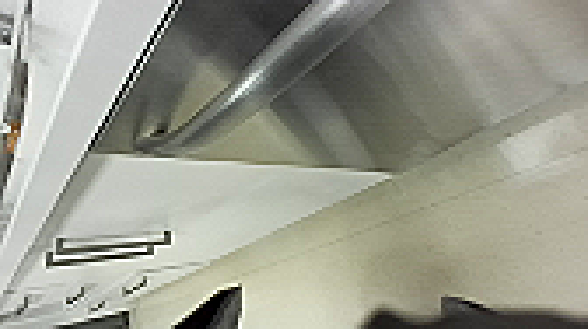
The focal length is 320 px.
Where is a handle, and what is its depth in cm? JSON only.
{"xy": [264, 78], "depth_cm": 20.6}
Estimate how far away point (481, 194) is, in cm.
79.8
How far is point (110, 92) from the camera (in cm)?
25.3
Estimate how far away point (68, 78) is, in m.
0.232
